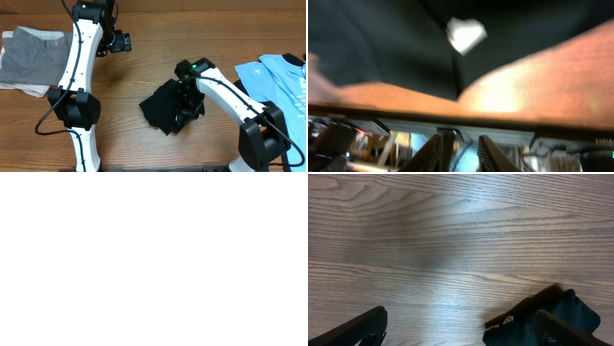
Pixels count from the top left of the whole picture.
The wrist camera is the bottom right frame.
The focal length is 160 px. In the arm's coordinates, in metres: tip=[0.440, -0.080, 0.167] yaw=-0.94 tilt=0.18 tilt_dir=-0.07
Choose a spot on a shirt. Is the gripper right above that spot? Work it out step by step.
Shirt: pixel (523, 317)
Where the gripper would land: (449, 247)
Gap right in the image ≈ 0.141 m
Gap up in the image ≈ -0.135 m
Image right, in the arm's axes = (cos(yaw), sin(yaw)) = (cos(-0.94), sin(-0.94)) = (0.590, -0.808)
Image up, in the arm's axes = (-sin(yaw), cos(yaw)) = (0.808, 0.590)
Move = gap right × image right + gap up × image up = 0.141 × (0.590, -0.808) + (-0.135) × (0.808, 0.590) = (-0.026, -0.194) m
Goal = tip + move = (0.440, -0.080) + (-0.026, -0.194) = (0.414, -0.274) m
Length of the move = √((-0.026)² + (-0.194)²) = 0.196 m
Lined up (within 0.02 m)? 0.196 ≥ 0.02, so no
